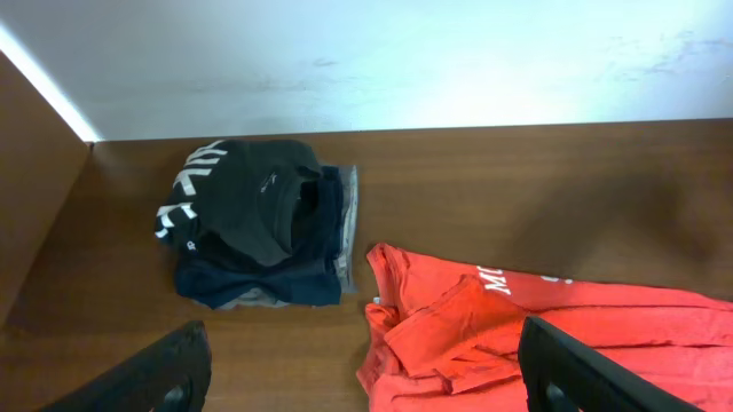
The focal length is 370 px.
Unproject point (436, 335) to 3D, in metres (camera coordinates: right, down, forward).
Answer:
(0.102, 0.190, 0.547)

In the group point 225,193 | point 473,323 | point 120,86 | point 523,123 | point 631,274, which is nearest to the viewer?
point 225,193

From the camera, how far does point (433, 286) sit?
60.5cm

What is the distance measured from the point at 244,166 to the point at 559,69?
0.610 m

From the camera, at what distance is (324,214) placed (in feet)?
2.039

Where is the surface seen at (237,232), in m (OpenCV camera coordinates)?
(-0.175, 0.035, 0.500)

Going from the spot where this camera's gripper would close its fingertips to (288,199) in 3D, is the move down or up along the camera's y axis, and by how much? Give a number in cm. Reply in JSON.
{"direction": "up", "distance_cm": 4.4}

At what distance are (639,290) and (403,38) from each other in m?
0.576

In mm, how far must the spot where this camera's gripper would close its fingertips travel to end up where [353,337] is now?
501

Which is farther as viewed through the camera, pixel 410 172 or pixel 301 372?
pixel 410 172

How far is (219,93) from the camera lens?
72.6 cm

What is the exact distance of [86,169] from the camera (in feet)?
2.497

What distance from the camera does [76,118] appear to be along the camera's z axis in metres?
0.750

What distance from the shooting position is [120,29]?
0.609 meters

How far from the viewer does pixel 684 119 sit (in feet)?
2.740

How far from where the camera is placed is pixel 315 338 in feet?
1.860

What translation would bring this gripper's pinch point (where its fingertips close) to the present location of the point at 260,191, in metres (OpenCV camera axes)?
(-0.151, -0.055, 0.434)

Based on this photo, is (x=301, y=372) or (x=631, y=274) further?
(x=631, y=274)

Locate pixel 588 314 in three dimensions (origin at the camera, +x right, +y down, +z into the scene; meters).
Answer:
(0.347, 0.169, 0.580)

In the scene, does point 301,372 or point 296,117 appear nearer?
point 301,372

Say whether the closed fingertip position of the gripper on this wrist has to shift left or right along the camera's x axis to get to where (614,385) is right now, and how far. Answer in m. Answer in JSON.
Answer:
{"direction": "right", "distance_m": 0.042}

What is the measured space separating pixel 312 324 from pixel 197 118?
498mm

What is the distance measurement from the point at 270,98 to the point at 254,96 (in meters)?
0.031

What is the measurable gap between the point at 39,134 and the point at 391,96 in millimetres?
655

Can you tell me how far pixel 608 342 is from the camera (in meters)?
0.559

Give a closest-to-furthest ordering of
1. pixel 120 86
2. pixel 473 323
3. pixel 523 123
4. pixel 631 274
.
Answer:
pixel 473 323 < pixel 631 274 < pixel 120 86 < pixel 523 123

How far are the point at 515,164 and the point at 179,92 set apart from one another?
2.255 ft
